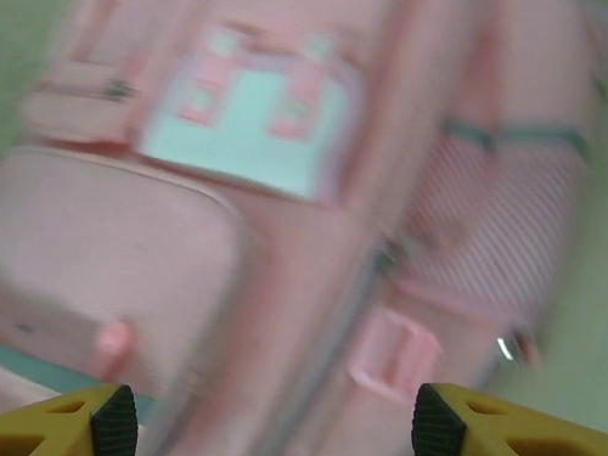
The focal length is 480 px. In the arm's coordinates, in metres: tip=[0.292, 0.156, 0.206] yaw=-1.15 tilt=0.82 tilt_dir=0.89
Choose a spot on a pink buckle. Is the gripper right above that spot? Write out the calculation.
Pink buckle: at (398, 354)
Going straight down, the gripper lands at: (404, 377)
Gap right in the image ≈ -0.002 m
Gap up in the image ≈ 0.008 m
Image right, in the arm's axes = (cos(yaw), sin(yaw)) = (cos(-1.15), sin(-1.15)) = (0.408, -0.913)
Image up, in the arm's axes = (-sin(yaw), cos(yaw)) = (0.913, 0.408)
Move = gap right · image right + gap up · image up = -0.002 · (0.408, -0.913) + 0.008 · (0.913, 0.408) = (0.006, 0.005) m
Target = tip + move = (0.292, 0.156) + (0.006, 0.005) = (0.298, 0.161) m
Length of the move = √(0.006² + 0.005²) = 0.008 m
Lined up (within 0.02 m)? 0.008 < 0.02, so yes
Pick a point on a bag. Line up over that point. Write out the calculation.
Bag: at (238, 229)
Going straight down, the gripper lands at: (404, 377)
Gap right in the image ≈ -0.055 m
Gap up in the image ≈ 0.060 m
Image right, in the arm's axes = (cos(yaw), sin(yaw)) = (cos(-1.15), sin(-1.15)) = (0.408, -0.913)
Image up, in the arm's axes = (-sin(yaw), cos(yaw)) = (0.913, 0.408)
Move = gap right · image right + gap up · image up = -0.055 · (0.408, -0.913) + 0.060 · (0.913, 0.408) = (0.032, 0.075) m
Target = tip + move = (0.292, 0.156) + (0.032, 0.075) = (0.324, 0.231) m
Length of the move = √(0.032² + 0.075²) = 0.082 m
Lined up already (within 0.02 m)? 0.082 ≥ 0.02, so no
